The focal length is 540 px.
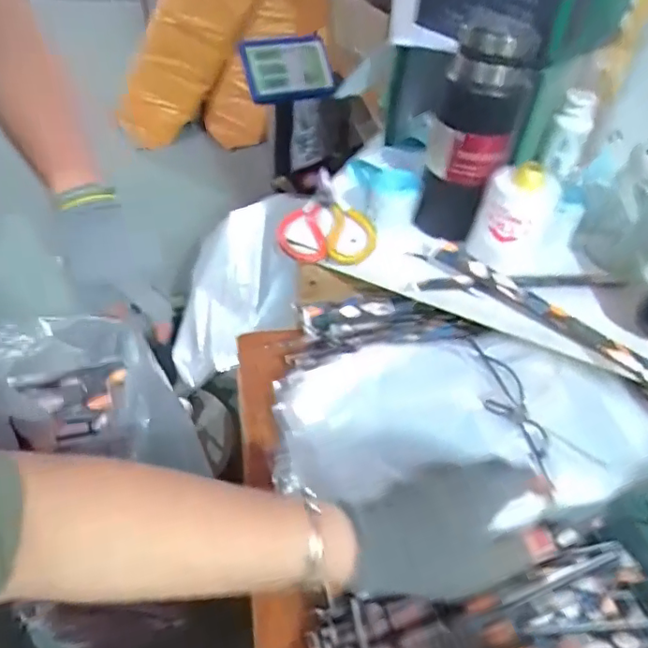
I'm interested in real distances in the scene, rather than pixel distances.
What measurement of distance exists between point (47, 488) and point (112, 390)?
198 mm

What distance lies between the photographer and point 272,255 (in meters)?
0.951

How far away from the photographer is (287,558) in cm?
30.2

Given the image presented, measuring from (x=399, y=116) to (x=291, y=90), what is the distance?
2.666ft

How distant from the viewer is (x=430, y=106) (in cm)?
68.1

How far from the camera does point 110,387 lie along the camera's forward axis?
19.32 inches

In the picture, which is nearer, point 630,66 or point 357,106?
point 630,66

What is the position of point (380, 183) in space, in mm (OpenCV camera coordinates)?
(62, -155, 598)

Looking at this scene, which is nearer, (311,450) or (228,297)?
(311,450)

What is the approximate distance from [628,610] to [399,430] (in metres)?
0.233

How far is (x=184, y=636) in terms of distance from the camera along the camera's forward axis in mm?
772

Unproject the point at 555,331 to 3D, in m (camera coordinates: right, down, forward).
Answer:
(0.220, 0.007, 0.516)

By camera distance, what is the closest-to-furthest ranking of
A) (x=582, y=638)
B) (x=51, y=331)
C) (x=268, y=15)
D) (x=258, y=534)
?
(x=258, y=534) < (x=582, y=638) < (x=51, y=331) < (x=268, y=15)

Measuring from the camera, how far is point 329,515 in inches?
12.18

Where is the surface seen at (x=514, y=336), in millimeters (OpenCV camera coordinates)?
(192, 13, 548)

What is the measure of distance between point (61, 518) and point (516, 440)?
357mm

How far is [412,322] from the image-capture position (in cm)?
61.0

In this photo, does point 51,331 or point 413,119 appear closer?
point 51,331

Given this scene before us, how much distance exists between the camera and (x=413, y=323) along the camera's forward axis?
1.994 ft

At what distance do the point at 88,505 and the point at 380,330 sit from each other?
37.1 cm

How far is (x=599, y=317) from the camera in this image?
0.552 metres

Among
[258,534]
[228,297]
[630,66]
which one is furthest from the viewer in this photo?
[228,297]

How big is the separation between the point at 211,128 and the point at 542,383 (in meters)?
1.752
